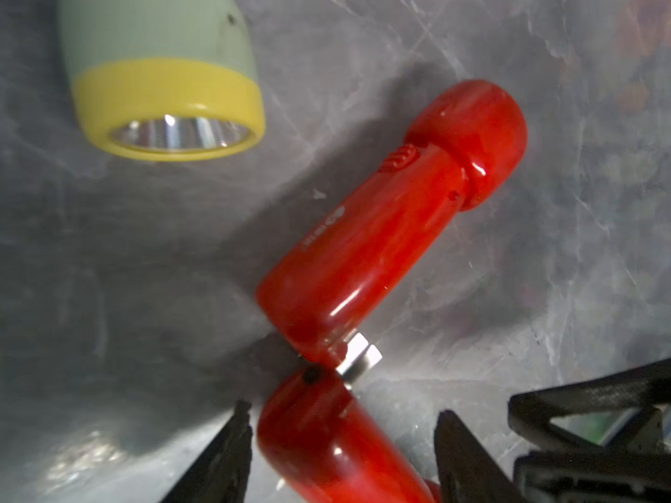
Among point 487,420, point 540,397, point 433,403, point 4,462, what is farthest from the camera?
point 487,420

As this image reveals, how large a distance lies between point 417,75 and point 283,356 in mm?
138

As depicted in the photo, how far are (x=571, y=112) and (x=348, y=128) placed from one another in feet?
0.594

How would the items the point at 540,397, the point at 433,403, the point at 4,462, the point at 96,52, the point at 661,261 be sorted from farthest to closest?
the point at 661,261
the point at 433,403
the point at 540,397
the point at 4,462
the point at 96,52

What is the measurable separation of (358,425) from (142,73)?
0.118m

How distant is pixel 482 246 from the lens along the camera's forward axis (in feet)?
0.587

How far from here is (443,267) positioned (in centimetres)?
16.7

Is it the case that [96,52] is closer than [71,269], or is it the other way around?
[96,52]

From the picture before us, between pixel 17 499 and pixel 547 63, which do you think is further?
pixel 547 63

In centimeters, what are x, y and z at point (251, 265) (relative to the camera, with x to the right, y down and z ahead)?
(-3.3, 0.5, 12.3)

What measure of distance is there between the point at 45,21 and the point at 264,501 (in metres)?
0.173

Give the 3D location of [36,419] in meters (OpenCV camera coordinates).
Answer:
(-0.090, 0.048, 0.099)

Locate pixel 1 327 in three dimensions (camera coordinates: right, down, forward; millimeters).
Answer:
(-96, 21, 94)

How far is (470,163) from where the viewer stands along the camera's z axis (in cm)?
11.5

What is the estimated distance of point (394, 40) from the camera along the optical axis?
14.5cm

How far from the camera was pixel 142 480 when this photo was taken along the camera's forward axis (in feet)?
0.367

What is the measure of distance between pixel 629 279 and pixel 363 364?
0.275m

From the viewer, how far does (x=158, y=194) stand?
0.357 ft

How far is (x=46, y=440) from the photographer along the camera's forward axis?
0.100 metres

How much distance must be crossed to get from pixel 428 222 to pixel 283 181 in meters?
0.059

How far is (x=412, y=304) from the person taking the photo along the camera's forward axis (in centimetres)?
15.9

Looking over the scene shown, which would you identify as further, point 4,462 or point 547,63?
point 547,63

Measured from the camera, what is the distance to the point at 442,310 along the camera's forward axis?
0.168m
